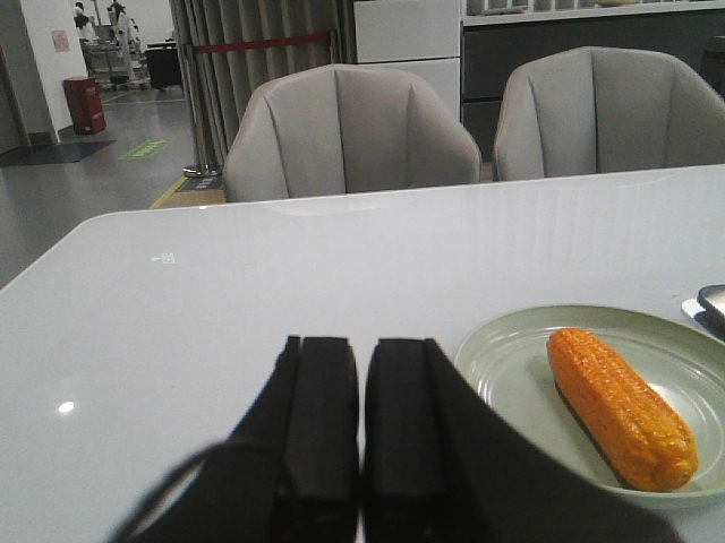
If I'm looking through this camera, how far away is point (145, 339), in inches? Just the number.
20.5
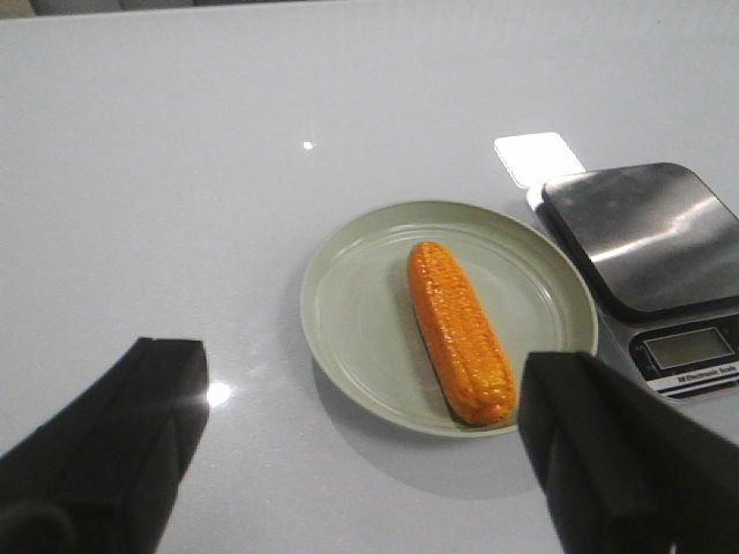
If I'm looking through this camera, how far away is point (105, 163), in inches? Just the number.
20.2
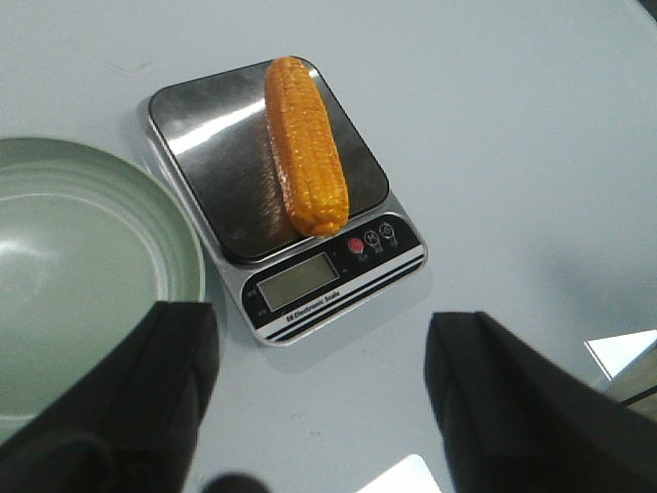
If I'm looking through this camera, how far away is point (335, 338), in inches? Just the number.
14.0
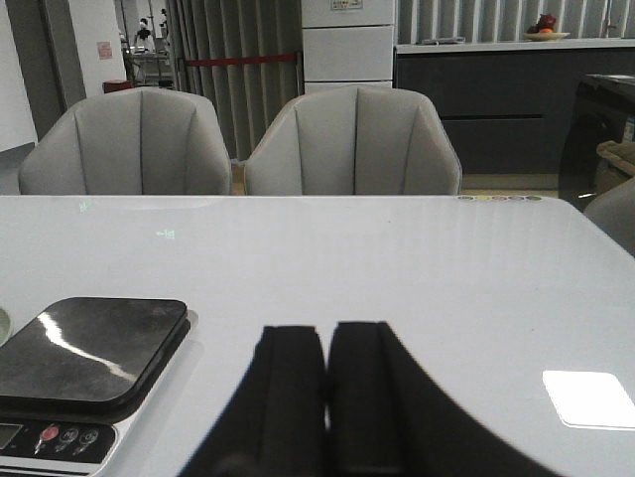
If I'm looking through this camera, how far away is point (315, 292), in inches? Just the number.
22.1
